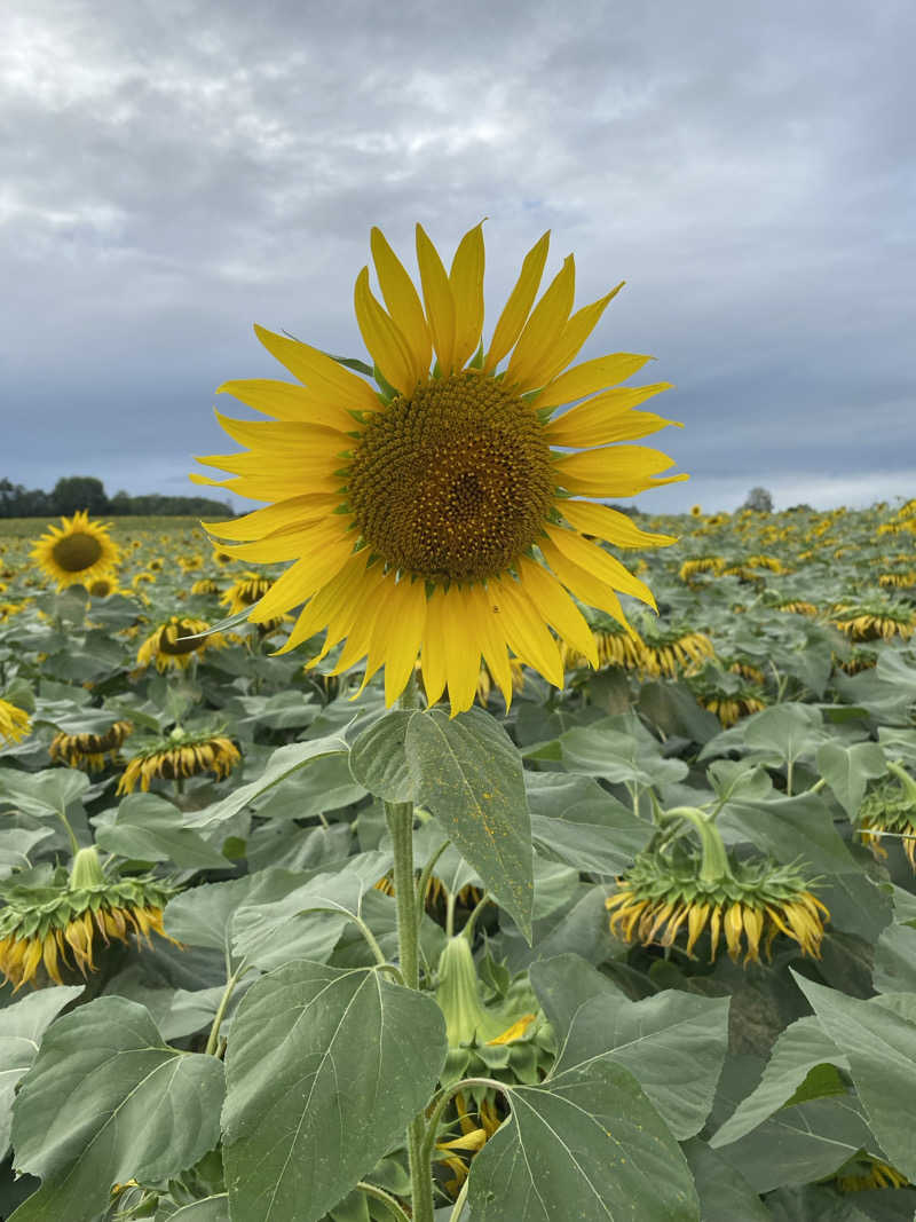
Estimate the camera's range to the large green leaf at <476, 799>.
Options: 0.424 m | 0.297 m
0.424 m
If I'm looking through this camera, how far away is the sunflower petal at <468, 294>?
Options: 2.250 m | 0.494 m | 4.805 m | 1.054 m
0.494 m
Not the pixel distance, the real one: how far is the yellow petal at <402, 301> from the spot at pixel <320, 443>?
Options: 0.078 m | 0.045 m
0.078 m
